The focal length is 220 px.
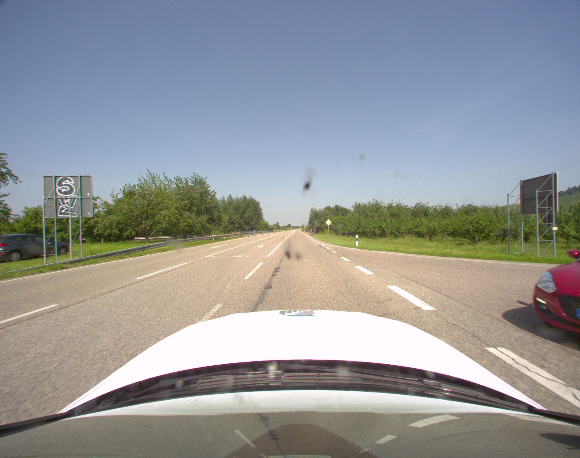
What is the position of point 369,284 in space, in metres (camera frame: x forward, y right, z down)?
(5.82, 2.03, 1.49)

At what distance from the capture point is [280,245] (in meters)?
19.1

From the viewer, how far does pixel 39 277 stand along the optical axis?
23.2ft

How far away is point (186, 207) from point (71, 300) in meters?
29.2

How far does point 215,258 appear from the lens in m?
11.3

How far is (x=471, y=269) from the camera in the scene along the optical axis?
7.76 meters

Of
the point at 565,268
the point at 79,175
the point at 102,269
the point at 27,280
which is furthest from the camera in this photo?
the point at 79,175

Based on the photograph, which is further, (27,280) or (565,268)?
(27,280)

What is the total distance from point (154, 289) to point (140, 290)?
310 millimetres

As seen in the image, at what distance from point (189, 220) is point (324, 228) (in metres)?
45.2

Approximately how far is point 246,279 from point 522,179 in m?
15.1

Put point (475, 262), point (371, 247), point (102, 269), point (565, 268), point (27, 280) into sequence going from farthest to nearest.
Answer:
point (371, 247)
point (475, 262)
point (102, 269)
point (27, 280)
point (565, 268)

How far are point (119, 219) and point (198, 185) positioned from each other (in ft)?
38.4

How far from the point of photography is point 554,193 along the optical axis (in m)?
9.92

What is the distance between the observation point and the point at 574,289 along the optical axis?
8.80ft

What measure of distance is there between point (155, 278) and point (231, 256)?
17.0 feet

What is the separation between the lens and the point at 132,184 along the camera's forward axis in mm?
24489

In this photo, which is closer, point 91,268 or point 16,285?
point 16,285

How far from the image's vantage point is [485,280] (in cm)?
609

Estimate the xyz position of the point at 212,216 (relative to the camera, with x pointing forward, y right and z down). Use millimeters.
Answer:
(33511, -12664, -1655)

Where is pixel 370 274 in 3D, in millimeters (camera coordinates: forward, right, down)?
(6934, 2440, 1493)

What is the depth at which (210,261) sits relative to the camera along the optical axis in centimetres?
1024

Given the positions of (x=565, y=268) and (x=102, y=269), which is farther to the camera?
(x=102, y=269)
